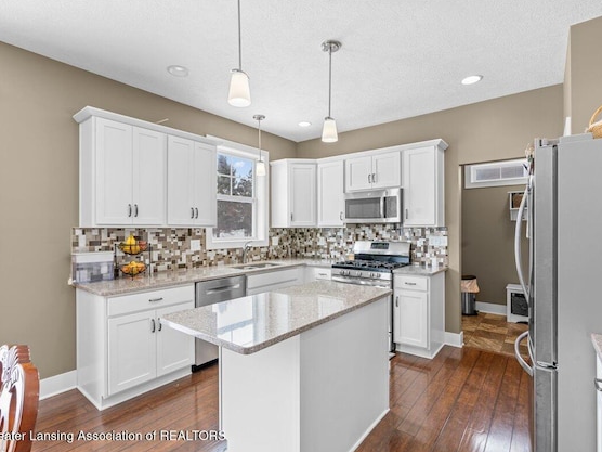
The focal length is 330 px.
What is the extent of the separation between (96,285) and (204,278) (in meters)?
0.87

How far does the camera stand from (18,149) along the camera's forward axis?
99.7 inches

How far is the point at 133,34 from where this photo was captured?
7.80 ft

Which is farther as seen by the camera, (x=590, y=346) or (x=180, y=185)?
(x=180, y=185)

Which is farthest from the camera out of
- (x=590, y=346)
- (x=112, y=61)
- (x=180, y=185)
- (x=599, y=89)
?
(x=180, y=185)

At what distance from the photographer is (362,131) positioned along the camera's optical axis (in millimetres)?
4681

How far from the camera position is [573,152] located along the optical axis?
155cm

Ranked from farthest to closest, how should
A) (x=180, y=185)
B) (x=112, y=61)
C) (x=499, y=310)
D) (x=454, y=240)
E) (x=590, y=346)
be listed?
(x=499, y=310) → (x=454, y=240) → (x=180, y=185) → (x=112, y=61) → (x=590, y=346)

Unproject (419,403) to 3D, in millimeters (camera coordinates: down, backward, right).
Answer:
(1377, -2606, 918)

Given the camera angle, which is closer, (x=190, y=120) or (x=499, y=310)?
(x=190, y=120)

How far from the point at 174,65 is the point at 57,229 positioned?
169 cm

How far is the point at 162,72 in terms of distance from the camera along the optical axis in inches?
116

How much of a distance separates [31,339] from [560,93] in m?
5.18

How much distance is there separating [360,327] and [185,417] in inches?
56.7

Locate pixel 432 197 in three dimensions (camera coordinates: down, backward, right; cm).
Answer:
(-32, -379, 148)

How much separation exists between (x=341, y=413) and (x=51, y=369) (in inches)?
94.4

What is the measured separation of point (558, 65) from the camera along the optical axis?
115 inches

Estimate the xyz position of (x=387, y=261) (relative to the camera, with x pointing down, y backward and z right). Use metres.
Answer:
(0.45, -4.26, 1.09)

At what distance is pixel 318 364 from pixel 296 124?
3.41 m

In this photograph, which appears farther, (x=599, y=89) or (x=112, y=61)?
(x=112, y=61)

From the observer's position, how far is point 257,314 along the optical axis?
1763mm

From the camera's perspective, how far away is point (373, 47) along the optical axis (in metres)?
2.59

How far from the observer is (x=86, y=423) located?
230 cm
